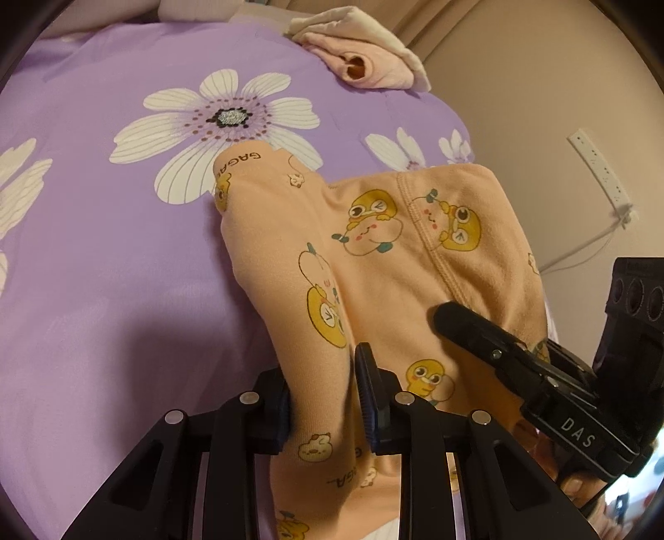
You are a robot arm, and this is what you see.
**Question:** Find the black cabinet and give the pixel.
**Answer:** I can't see the black cabinet here.

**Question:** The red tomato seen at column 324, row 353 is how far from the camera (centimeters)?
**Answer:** This photo doesn't show any red tomato.

